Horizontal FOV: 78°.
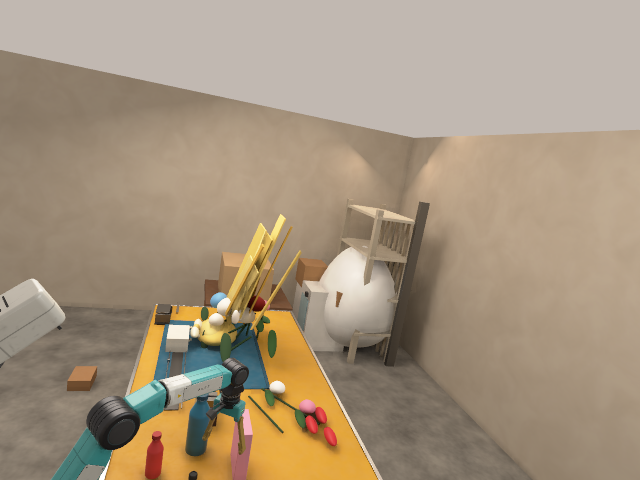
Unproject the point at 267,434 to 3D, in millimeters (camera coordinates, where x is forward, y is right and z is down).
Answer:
(1881, -250, 928)

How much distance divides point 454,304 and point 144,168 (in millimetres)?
3662

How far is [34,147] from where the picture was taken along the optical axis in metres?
4.06

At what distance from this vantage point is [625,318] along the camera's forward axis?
2481mm

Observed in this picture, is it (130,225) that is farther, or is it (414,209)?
(414,209)

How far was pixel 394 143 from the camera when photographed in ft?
16.91

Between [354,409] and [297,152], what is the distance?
116.38 inches

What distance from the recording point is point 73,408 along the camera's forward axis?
9.513 feet

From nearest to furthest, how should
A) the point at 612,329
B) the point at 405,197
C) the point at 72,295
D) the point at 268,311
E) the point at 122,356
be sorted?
1. the point at 612,329
2. the point at 268,311
3. the point at 122,356
4. the point at 72,295
5. the point at 405,197

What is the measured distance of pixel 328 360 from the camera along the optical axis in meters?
4.28

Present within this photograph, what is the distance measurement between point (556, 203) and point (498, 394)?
167.1 cm

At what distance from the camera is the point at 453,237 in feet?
13.78

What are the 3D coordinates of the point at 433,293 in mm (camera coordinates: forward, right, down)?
(4432, 1276, 601)

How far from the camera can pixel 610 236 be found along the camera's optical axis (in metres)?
2.62

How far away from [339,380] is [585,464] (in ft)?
6.69

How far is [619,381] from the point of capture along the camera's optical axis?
8.119 feet

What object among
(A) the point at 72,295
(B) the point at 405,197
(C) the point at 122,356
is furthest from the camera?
(B) the point at 405,197

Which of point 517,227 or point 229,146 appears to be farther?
point 229,146

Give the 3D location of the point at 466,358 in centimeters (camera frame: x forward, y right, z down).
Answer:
(381.2, 141.6, 114.6)

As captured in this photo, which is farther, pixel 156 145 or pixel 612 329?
pixel 156 145

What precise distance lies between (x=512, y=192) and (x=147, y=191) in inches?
148.72

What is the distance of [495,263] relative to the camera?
141.08 inches

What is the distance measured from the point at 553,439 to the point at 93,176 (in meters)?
4.87
